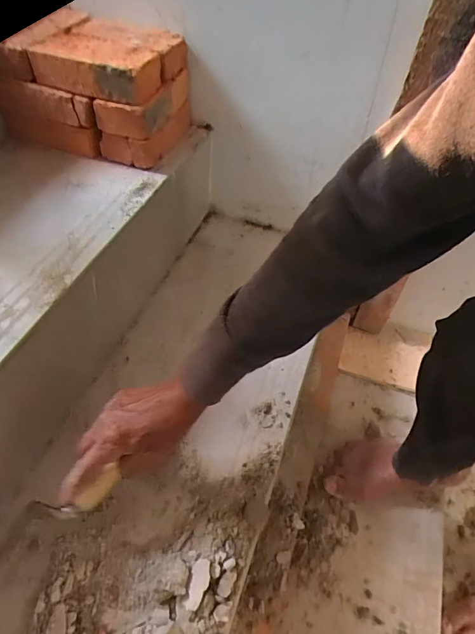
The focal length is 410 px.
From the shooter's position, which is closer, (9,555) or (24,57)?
(9,555)

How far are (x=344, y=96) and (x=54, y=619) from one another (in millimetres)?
710

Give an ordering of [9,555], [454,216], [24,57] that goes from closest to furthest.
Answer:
[454,216]
[9,555]
[24,57]

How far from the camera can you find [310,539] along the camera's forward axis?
0.619m

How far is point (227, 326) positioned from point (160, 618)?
0.292m

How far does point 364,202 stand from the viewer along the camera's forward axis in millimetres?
306

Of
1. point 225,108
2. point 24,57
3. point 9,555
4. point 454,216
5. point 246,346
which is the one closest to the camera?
point 454,216

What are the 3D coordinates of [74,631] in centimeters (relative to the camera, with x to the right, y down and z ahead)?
(-15.7, 30.2, 39.6)

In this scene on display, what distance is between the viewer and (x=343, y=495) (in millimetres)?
652

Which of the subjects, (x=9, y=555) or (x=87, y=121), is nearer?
(x=9, y=555)

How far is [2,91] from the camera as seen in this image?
1.881ft

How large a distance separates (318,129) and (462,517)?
78.5 cm

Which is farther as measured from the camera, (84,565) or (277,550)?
(277,550)

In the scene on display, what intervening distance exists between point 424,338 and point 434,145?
672mm

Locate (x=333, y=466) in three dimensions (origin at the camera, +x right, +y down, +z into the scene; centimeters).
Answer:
(15.4, 24.2, 66.5)

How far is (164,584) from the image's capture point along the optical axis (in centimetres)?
40.7

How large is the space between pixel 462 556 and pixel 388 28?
0.889m

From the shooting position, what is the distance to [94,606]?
41.2cm

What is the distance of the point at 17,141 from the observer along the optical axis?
2.029ft

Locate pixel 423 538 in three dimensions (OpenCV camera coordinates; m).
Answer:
(0.290, 0.345, 0.643)

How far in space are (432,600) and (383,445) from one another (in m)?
0.218

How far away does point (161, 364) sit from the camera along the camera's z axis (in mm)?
606

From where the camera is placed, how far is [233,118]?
73.6 centimetres
